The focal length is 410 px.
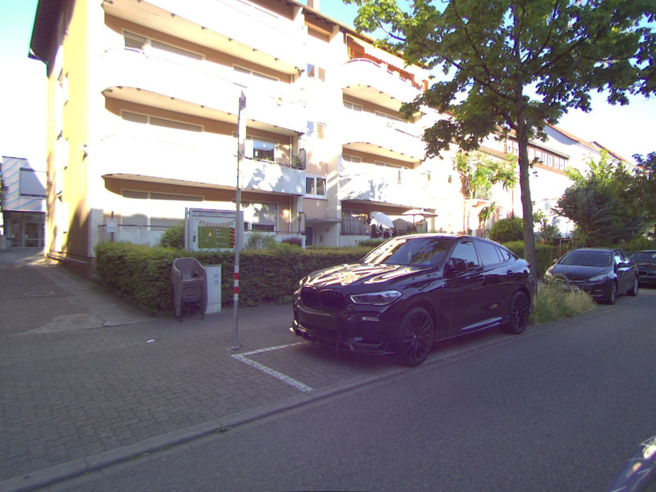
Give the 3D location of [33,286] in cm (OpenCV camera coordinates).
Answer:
(-841, 112, 1163)

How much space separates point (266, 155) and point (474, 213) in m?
16.6

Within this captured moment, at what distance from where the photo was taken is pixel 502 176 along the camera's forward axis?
95.4 ft

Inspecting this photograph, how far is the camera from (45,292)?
1065 centimetres

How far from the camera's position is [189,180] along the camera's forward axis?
15064 mm

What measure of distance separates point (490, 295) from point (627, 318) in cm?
410

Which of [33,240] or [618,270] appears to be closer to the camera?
[618,270]

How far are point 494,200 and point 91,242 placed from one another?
84.3 feet

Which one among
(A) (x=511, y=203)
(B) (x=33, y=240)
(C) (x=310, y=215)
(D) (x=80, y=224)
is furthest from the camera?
(B) (x=33, y=240)

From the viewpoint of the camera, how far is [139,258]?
8.96m

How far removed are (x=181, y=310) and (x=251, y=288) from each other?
1637mm

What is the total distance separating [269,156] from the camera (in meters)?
20.5

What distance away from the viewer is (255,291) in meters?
9.55

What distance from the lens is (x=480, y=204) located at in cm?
2952

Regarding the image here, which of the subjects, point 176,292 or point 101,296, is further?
point 101,296

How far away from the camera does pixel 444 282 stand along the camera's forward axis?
554 centimetres

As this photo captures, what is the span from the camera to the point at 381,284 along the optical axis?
4.97m

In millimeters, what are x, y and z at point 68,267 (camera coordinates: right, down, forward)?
(-10940, 885, 17141)

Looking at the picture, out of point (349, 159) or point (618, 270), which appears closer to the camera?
point (618, 270)

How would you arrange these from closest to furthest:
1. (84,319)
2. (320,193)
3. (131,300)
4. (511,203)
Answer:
(84,319), (131,300), (320,193), (511,203)

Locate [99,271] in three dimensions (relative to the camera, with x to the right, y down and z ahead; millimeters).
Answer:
(-6658, 707, 11851)

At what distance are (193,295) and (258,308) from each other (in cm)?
159

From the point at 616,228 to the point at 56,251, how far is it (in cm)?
3110
